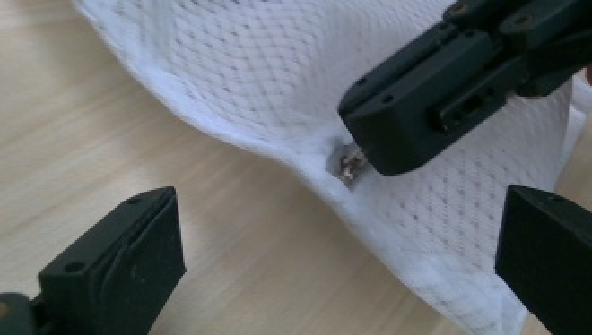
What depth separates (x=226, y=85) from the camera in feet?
0.546

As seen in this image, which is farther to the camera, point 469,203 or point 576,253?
point 469,203

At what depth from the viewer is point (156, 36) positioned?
152 mm

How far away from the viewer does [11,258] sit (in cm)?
11.9

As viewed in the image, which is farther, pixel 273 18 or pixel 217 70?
pixel 273 18

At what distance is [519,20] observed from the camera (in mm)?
98

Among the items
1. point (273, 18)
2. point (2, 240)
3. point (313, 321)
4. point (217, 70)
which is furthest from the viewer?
point (273, 18)

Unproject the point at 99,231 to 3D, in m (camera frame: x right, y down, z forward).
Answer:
(-0.036, 0.012, 0.070)

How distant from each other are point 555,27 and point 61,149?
15.5 centimetres

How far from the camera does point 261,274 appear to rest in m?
0.145

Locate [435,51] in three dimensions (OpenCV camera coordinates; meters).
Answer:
(0.038, -0.032, 0.107)

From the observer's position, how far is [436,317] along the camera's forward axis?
0.536 feet

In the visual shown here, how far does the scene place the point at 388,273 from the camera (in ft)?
0.539

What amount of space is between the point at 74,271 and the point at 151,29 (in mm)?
114

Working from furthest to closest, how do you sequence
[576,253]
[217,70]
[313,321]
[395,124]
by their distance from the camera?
1. [217,70]
2. [313,321]
3. [395,124]
4. [576,253]

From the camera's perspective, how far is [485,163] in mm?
162

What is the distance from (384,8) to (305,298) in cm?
16.9

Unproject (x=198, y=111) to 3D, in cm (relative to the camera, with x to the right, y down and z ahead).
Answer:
(-3.8, -2.1, 15.2)

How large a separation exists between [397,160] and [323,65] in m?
0.096

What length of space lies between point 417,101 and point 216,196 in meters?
0.086

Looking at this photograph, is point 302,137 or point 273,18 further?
point 273,18

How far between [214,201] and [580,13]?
0.126 m

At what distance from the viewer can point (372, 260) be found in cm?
16.4
